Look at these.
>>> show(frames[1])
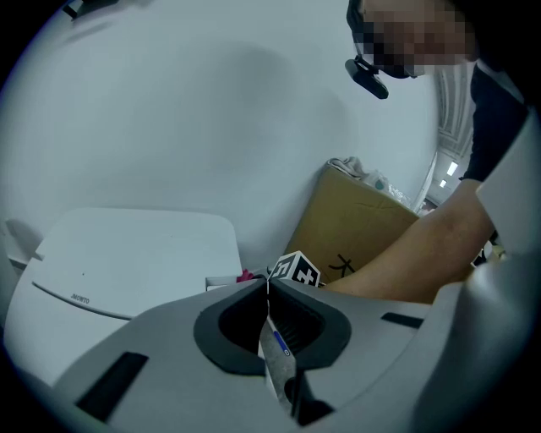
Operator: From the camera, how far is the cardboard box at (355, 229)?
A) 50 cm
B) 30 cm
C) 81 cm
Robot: B) 30 cm
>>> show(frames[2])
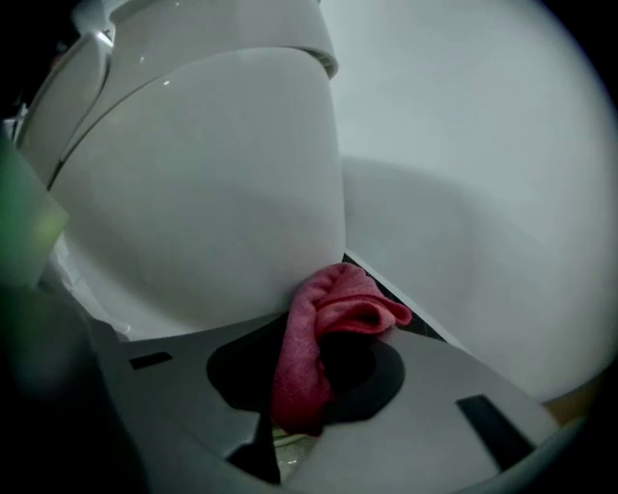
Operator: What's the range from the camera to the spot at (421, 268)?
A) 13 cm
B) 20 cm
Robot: B) 20 cm
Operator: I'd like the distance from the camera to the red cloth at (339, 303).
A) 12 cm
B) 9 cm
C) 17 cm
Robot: B) 9 cm
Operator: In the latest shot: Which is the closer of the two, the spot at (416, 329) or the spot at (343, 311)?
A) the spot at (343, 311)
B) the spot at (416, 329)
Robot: A) the spot at (343, 311)
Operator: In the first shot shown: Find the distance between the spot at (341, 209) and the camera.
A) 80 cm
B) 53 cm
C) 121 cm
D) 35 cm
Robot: D) 35 cm
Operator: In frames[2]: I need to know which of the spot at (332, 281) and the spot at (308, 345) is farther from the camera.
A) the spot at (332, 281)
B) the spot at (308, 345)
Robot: A) the spot at (332, 281)
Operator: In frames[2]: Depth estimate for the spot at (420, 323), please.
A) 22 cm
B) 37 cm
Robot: A) 22 cm
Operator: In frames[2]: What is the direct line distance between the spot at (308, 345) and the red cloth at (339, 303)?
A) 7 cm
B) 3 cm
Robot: B) 3 cm
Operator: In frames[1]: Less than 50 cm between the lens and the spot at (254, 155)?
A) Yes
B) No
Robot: A) Yes
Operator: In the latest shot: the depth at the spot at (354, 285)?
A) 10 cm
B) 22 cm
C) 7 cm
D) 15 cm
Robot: A) 10 cm
